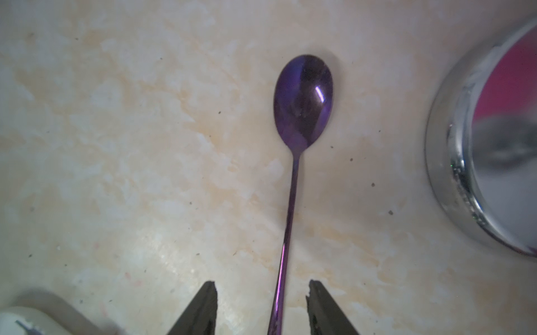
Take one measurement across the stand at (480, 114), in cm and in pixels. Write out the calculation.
Physical size ≈ 12.3 cm
Endpoints: (480, 43), (480, 241)
Size in pixels = 241 - 43 = 198 px
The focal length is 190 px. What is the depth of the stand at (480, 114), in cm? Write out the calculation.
Distance = focal length · physical size / size in pixels = 190 · 12.3 / 198 = 11.8 cm
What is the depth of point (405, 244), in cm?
13.5
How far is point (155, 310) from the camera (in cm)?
14.9
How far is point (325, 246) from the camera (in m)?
0.139
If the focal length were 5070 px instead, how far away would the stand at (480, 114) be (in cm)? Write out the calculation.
Distance = focal length · physical size / size in pixels = 5070 · 12.3 / 198 = 315.0 cm
